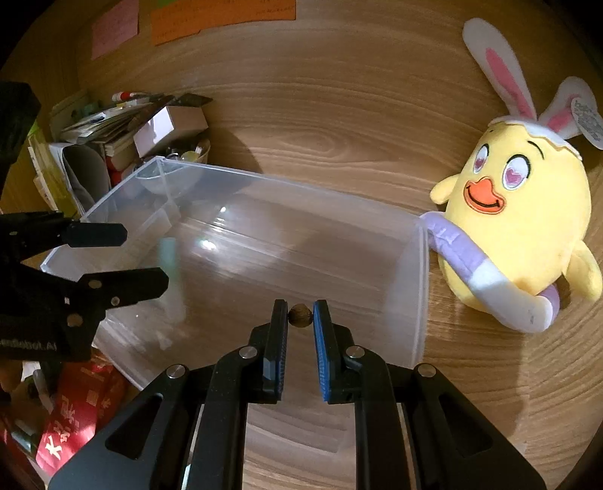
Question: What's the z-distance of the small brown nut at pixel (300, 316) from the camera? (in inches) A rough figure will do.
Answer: 5

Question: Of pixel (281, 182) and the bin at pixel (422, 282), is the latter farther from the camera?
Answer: No

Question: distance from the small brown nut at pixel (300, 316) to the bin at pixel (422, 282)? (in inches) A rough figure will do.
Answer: 3

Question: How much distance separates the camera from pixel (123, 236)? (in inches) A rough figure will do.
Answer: 6

